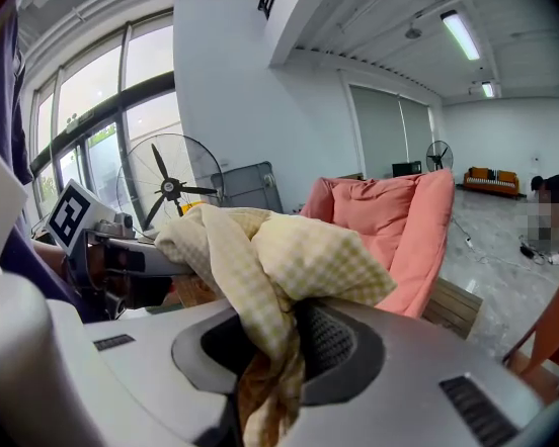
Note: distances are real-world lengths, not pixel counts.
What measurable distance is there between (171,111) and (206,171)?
1234 mm

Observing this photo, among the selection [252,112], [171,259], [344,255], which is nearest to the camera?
[344,255]

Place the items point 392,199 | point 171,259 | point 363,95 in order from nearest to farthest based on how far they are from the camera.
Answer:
point 171,259, point 392,199, point 363,95

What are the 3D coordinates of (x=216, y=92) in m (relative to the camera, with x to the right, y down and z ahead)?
(-0.771, -1.580, 1.418)

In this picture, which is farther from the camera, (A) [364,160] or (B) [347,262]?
(A) [364,160]

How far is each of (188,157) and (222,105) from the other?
2.465 ft

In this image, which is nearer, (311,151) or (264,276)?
(264,276)

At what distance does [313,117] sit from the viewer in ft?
6.031

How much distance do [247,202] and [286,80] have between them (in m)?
1.766

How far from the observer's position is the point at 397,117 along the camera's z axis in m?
2.454

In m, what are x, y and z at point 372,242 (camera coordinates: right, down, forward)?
(0.376, 0.079, 0.570)

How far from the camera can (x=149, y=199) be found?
152.3 centimetres

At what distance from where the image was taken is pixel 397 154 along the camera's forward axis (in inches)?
103.92

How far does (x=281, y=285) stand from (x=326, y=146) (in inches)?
91.58

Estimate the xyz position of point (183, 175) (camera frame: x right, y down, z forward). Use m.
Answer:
(-1.084, -0.535, 1.522)

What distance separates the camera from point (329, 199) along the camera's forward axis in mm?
758

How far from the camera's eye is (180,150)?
1.358 meters

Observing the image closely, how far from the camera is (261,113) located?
64.80 inches

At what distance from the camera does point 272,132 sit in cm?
174.6

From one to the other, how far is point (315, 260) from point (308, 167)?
6.860ft

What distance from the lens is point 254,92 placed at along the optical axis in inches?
60.85

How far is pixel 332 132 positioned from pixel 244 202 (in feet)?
5.364

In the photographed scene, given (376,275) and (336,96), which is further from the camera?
(336,96)
